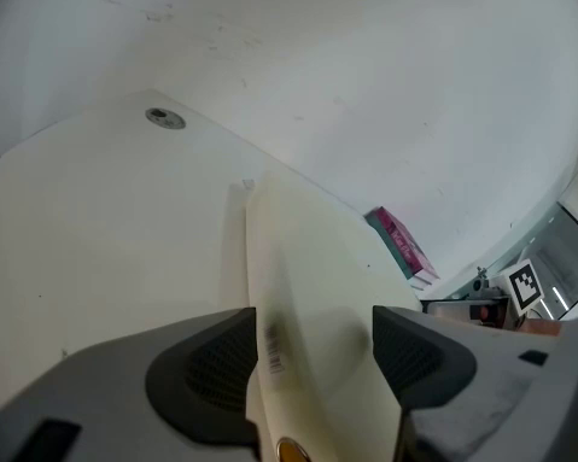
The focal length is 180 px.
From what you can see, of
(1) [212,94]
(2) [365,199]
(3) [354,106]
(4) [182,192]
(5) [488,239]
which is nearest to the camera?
(4) [182,192]

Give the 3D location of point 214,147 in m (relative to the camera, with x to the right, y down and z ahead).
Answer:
(-0.129, -0.137, 0.285)

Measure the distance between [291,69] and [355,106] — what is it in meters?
0.156

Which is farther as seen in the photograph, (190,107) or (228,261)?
(190,107)

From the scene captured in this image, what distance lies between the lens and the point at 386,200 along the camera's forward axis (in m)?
0.520

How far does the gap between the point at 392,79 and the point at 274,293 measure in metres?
0.462

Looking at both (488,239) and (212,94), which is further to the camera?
(488,239)

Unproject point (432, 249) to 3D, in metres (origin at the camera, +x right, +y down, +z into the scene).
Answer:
(0.740, 0.105, 0.769)

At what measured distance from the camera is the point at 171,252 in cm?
14.5

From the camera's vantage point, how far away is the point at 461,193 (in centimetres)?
51.8

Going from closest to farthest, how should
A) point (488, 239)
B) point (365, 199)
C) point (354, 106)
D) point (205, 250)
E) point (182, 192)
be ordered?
point (205, 250), point (182, 192), point (354, 106), point (365, 199), point (488, 239)

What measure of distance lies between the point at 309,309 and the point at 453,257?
1322 millimetres

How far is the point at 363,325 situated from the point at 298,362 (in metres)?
0.050

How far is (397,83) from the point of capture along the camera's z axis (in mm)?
283

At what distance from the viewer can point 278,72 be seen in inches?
10.95

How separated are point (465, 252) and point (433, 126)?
106.3cm

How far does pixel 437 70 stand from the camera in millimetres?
244

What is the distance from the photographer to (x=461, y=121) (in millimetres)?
324

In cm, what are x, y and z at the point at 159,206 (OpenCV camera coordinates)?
(-12.8, -2.2, 16.4)

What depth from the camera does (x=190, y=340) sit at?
0.056 metres

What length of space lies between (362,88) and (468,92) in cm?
33.0

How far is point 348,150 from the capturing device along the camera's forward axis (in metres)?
0.399

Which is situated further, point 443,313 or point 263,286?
point 443,313
